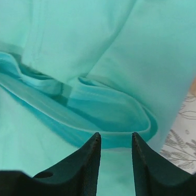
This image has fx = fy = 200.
I'd like the distance from the camera to the shirt at <107, 30>. Give it in millimetres. It's roughly 209 mm from the lens.
farther from camera: the spot at <124, 11> than the spot at <17, 123>? No
Work out how far the spot at <127, 152> is from the camera's viewpoint. Give it in millimetres. 208 mm from the camera.
How far does the spot at <94, 80> lie from the point of view of this shot in millimetres? 216 mm or so.
Give me the range from the camera to the spot at <138, 116>. Give it in millimetres. Somewhere near 198 mm.
What margin of depth does the spot at <41, 43> have over the spot at <142, 10> in millimetres? By about 42 mm.
